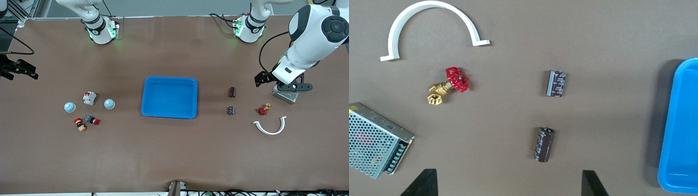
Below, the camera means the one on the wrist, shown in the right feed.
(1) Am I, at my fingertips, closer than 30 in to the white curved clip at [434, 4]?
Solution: Yes.
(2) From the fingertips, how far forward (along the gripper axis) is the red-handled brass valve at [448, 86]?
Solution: Still 28.5 cm.
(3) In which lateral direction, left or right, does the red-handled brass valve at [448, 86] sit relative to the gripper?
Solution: I'm going with left.
